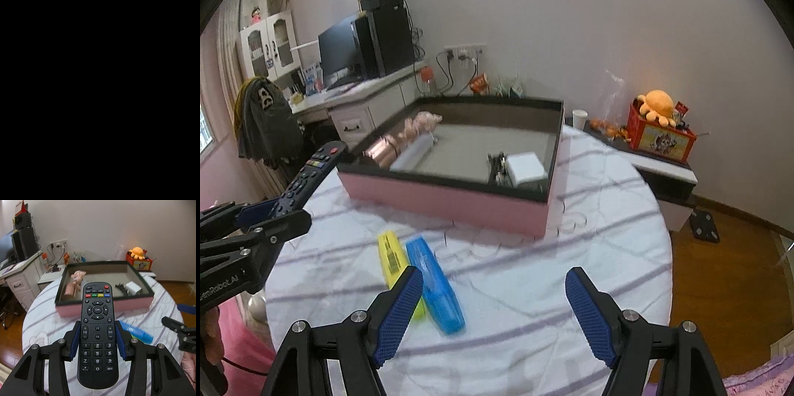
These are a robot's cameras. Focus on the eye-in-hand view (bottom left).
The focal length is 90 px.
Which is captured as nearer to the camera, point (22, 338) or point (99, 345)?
point (99, 345)

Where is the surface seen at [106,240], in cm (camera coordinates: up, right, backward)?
(73.0, 10.8, -101.6)

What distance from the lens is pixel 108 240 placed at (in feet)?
3.339

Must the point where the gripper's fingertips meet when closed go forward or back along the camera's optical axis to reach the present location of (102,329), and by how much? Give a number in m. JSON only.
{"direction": "back", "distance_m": 0.025}

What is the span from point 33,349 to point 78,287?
26.9cm

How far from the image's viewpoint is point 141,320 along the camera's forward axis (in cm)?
23.8

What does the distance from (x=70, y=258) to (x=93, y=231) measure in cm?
45.7

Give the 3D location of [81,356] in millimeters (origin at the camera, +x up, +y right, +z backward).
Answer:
(-64, -18, -86)

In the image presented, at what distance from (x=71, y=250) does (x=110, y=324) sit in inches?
47.51

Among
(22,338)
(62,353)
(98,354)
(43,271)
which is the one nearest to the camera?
(62,353)

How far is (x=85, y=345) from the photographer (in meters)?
0.093

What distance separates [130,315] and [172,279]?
6.820ft

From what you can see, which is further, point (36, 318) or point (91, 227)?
point (91, 227)

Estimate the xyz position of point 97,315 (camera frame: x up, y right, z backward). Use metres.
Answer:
(-0.022, 0.000, -0.116)

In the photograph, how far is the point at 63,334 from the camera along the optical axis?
21.1cm

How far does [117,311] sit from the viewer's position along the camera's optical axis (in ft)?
0.866

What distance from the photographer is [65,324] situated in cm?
23.5

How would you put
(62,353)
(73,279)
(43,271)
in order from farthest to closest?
(43,271), (73,279), (62,353)

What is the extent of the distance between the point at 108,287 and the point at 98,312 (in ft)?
0.152

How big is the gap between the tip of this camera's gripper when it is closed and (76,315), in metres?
0.138

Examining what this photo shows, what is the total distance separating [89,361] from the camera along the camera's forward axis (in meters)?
0.082

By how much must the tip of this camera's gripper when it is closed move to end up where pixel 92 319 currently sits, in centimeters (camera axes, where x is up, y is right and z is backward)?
(1.0, -0.5, 1.7)

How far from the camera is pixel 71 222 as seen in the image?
80.7 centimetres

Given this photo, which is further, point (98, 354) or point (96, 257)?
point (96, 257)

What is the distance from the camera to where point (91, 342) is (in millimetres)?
96

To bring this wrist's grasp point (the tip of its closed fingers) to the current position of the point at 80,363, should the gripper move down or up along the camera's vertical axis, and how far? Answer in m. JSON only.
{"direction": "down", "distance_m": 0.034}

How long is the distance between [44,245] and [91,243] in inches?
24.54
